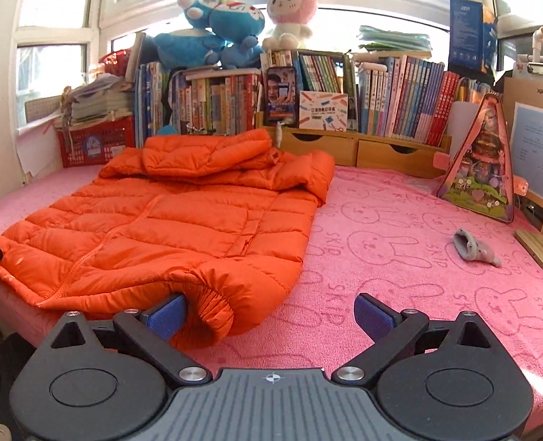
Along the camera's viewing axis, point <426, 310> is 203 millimeters out.
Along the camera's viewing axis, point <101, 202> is 346 millimeters out.
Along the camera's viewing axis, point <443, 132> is 557 millimeters out.
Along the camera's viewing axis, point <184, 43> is 571 millimeters out.
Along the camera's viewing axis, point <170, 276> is 124 millimeters out.
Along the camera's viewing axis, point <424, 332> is 73 millimeters out.
